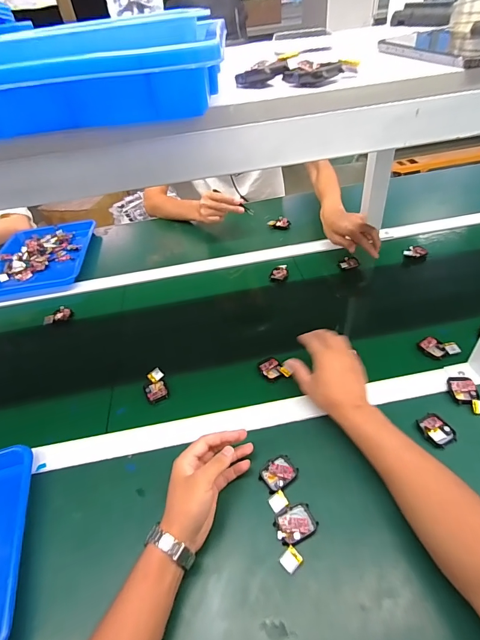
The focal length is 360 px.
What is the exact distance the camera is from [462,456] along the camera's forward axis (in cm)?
47.2

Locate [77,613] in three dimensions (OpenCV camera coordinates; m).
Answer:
(-0.181, 0.327, 0.396)

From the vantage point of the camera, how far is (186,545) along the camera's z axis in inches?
14.98

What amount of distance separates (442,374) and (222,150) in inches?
18.81

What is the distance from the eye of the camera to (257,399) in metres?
0.591

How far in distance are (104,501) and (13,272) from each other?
0.661 m

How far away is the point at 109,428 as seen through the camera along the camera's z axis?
561 millimetres

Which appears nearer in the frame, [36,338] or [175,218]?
[36,338]

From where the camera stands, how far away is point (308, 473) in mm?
466

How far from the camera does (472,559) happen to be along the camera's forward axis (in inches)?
12.89

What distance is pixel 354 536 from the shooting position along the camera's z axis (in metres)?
0.414

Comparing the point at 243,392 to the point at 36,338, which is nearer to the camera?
the point at 243,392

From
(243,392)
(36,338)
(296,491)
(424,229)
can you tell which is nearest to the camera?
(296,491)

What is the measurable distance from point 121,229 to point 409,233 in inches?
30.42

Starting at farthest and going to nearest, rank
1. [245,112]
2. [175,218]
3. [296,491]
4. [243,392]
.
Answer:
[175,218] > [243,392] > [296,491] > [245,112]

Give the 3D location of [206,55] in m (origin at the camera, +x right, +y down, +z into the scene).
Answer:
(-0.022, -0.175, 0.235)

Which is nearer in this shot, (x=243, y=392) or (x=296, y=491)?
(x=296, y=491)

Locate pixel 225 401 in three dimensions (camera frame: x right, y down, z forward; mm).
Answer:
(-24, 135, 592)

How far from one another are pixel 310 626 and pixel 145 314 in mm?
600

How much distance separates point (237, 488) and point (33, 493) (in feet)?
0.868

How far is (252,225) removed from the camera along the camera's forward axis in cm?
102.6

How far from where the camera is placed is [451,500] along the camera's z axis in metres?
0.359

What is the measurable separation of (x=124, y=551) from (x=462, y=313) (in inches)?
34.69
